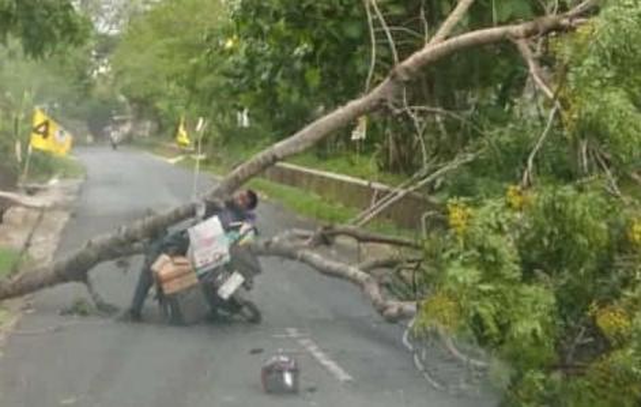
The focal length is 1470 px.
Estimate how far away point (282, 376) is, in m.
10.906
